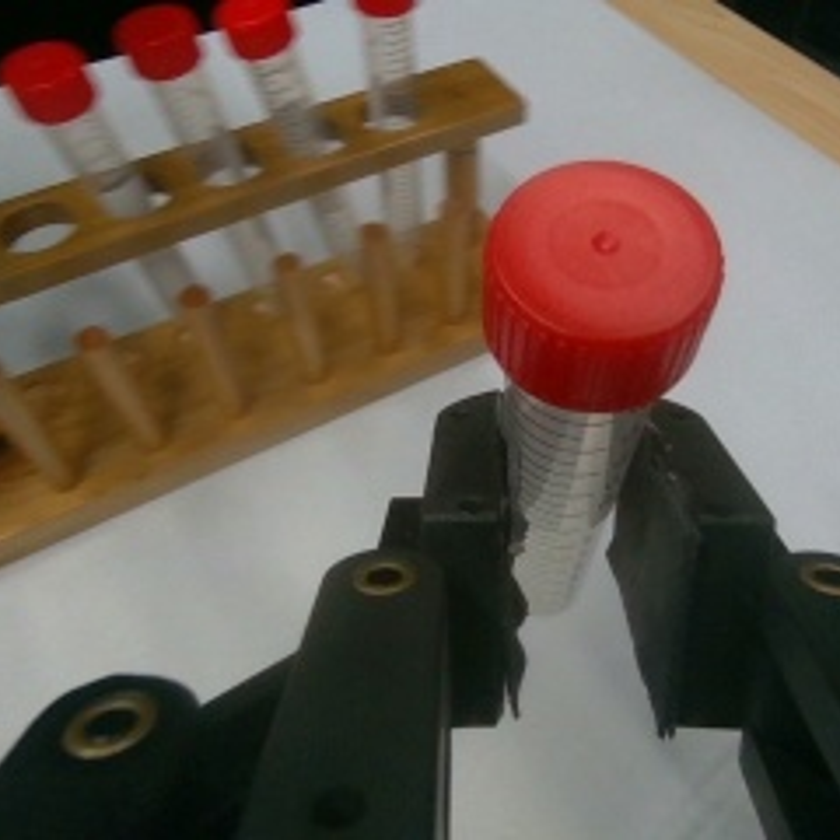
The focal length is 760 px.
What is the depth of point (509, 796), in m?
0.22
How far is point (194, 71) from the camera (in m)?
0.21
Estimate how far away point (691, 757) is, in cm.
22.4
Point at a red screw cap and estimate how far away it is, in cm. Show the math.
Pixel: (600, 246)
Edge pixels: (603, 162), (603, 411)
Apparent size = 411 - 162 = 249 px
Real size ≈ 1.8 cm
Depth = focal length · real size / apparent size = 760 · 1.8 / 249 = 5.5 cm
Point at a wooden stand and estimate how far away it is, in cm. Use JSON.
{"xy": [71, 439], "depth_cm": 26.6}
